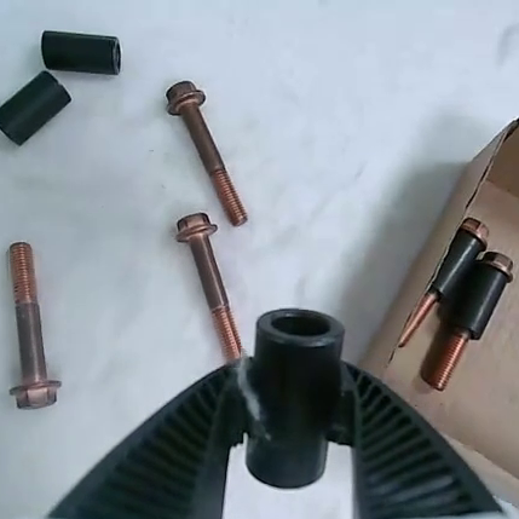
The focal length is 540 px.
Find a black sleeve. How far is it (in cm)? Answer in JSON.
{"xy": [295, 424], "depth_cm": 12.2}
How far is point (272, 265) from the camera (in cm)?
27.9
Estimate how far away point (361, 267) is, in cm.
28.7
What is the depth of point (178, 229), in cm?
26.4
